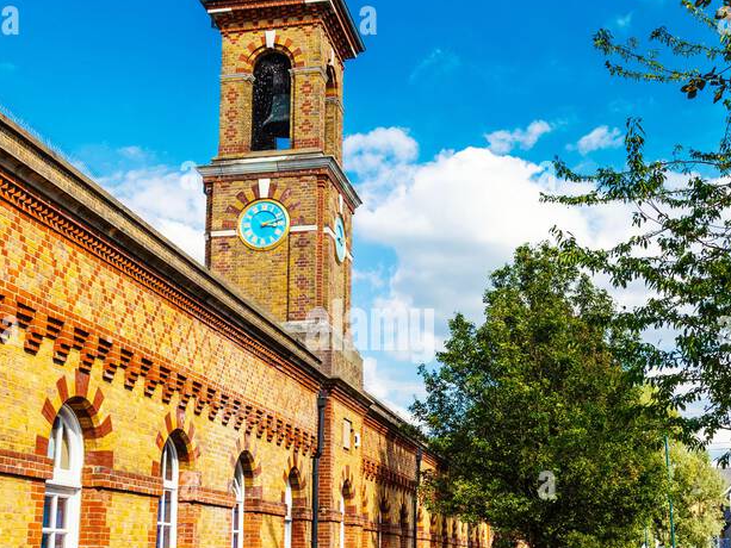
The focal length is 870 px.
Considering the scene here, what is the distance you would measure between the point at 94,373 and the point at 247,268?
1179cm

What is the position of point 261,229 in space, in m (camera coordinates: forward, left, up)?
(21.98, 2.57, 1.06)

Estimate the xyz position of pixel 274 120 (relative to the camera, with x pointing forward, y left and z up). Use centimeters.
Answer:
(2297, 230, 383)

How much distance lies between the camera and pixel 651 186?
10661 millimetres

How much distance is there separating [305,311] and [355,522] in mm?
5214

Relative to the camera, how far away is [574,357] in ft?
76.5

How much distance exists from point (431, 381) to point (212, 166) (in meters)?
8.39

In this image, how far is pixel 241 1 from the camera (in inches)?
905

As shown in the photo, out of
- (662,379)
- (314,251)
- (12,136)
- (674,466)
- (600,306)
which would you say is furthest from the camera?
(674,466)

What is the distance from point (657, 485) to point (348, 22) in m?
15.0

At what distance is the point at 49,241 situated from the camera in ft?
31.6

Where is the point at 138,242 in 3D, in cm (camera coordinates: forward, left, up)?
(1117, 286, 37)

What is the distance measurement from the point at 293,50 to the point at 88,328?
46.6 ft

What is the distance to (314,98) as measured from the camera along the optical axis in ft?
72.8

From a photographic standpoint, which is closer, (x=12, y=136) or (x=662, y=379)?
(x=12, y=136)

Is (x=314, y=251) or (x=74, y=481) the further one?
(x=314, y=251)

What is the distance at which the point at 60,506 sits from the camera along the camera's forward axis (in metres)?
9.66

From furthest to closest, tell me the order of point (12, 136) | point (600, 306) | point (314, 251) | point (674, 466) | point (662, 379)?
point (674, 466) > point (600, 306) > point (314, 251) > point (662, 379) > point (12, 136)

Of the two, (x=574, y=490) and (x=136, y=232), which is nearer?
(x=136, y=232)

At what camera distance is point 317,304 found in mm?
21024

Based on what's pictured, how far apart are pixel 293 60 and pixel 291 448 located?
34.3 ft

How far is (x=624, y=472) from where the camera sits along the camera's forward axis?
73.5 feet

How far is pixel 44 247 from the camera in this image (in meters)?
9.52
